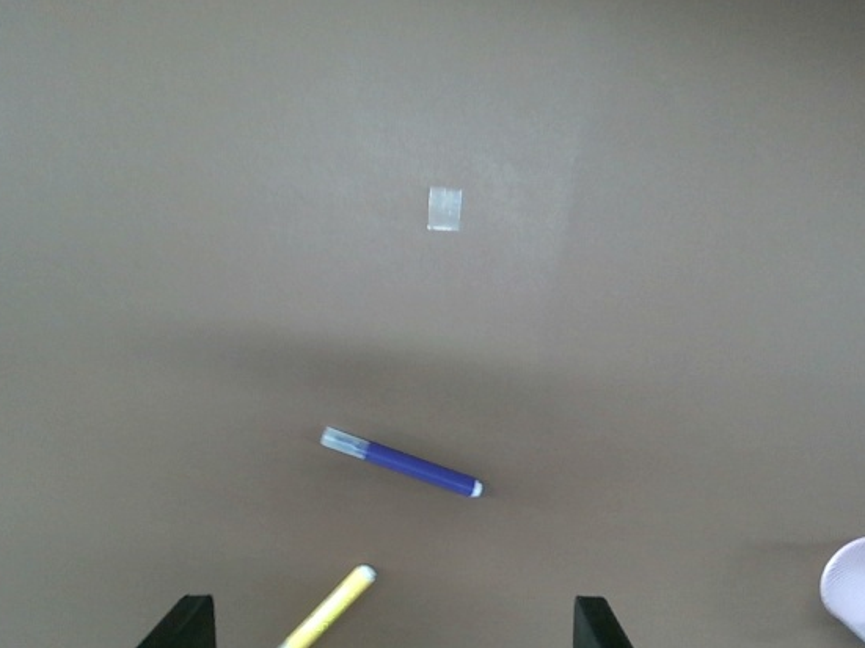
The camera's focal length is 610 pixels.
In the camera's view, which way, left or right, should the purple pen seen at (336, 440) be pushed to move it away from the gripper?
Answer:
left
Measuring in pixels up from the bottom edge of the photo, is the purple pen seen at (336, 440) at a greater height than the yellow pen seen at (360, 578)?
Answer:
yes
